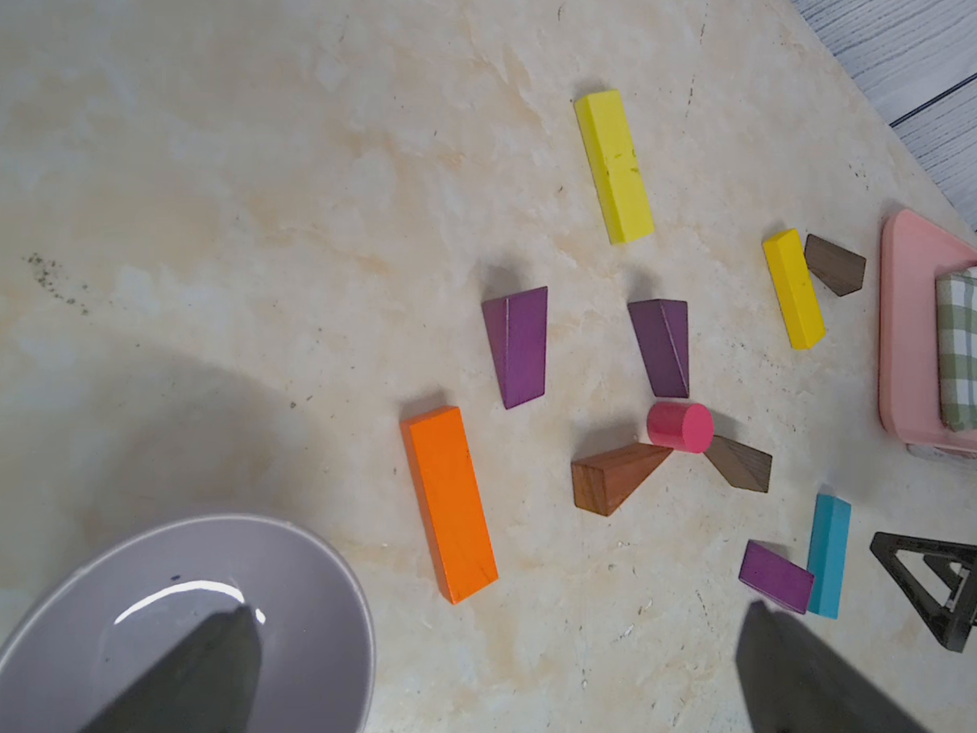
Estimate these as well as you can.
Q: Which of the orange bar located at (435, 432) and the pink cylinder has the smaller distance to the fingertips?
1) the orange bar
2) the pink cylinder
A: 1
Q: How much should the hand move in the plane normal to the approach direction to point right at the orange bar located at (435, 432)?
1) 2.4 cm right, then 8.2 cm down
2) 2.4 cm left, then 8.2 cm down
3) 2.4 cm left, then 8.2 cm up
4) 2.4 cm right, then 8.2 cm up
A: 2
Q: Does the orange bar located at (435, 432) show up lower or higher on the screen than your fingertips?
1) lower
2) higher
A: 2
